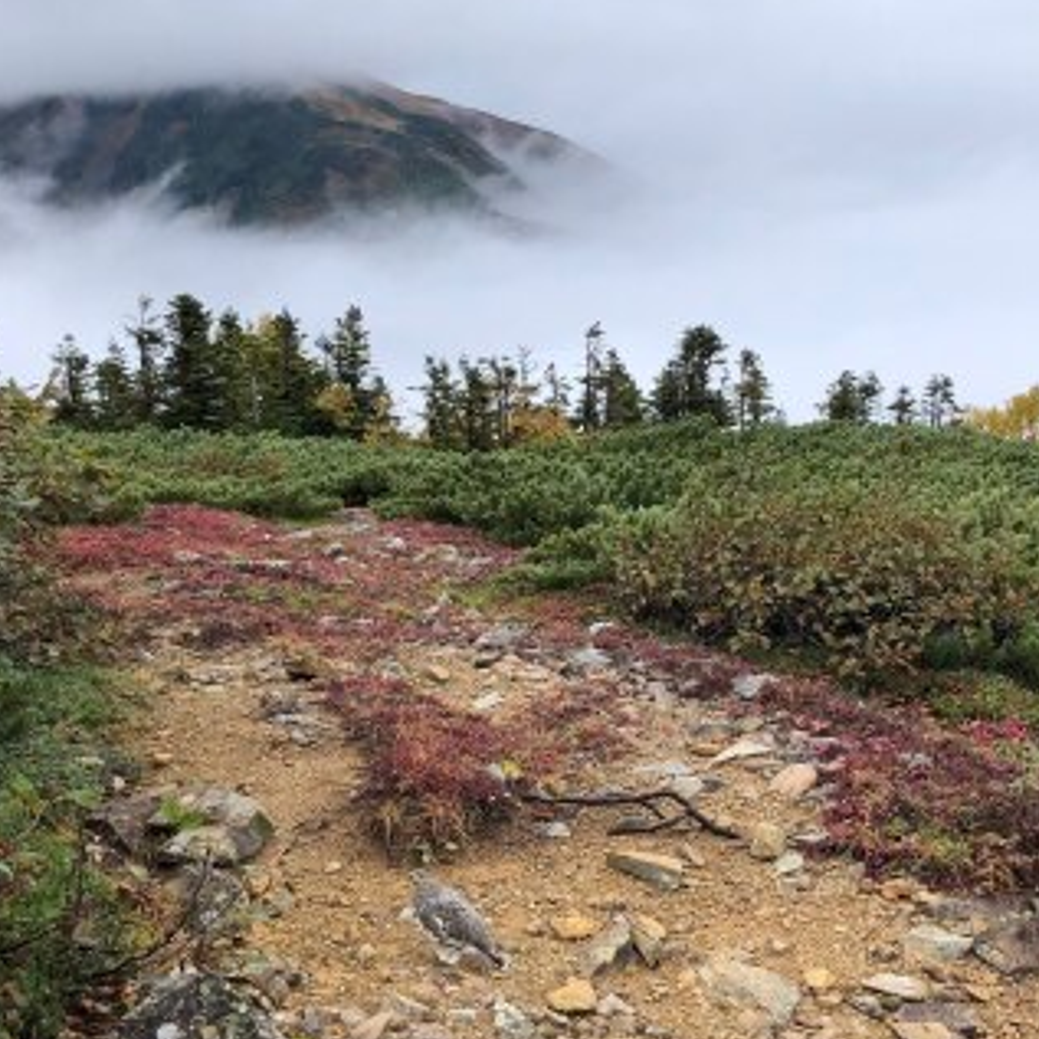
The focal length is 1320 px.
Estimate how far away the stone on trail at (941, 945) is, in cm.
644.5
